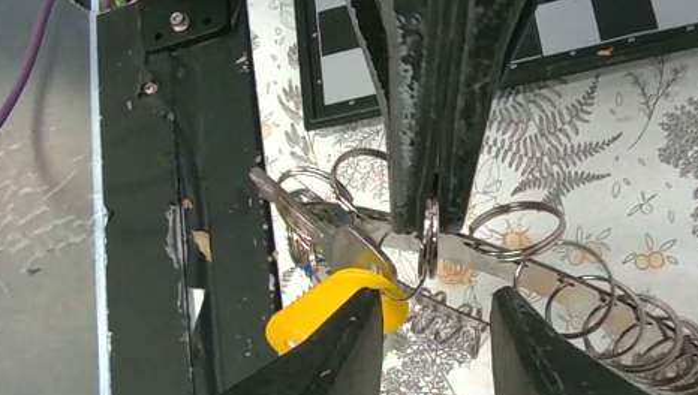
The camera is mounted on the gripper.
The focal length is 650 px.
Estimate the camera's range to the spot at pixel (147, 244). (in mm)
465 mm
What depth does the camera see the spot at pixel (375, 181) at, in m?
0.427 m
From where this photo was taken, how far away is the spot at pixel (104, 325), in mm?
458 mm
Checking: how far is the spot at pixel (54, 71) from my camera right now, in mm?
542 mm
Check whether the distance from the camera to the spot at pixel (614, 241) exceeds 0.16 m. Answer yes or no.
yes
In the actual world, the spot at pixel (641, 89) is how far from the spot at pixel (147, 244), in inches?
13.5 in
